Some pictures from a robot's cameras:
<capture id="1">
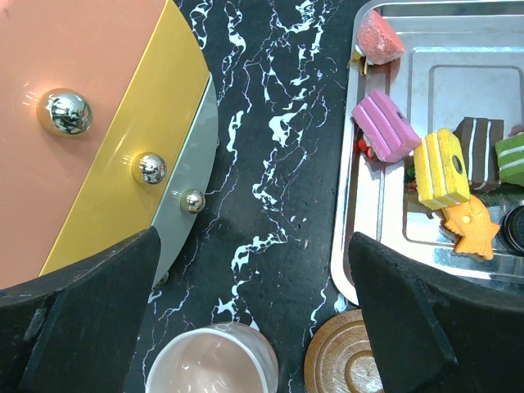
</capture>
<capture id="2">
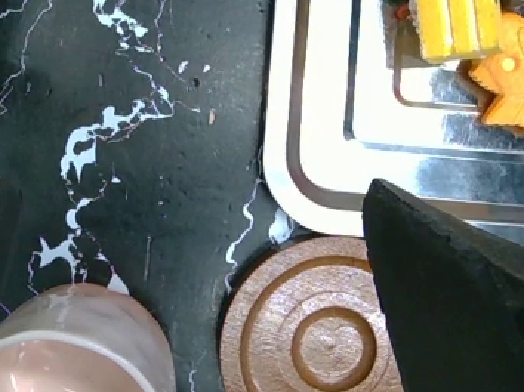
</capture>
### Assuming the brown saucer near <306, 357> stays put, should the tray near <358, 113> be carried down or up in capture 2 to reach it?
down

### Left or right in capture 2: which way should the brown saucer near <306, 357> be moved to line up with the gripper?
left

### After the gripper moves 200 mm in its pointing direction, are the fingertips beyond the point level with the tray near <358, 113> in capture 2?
yes

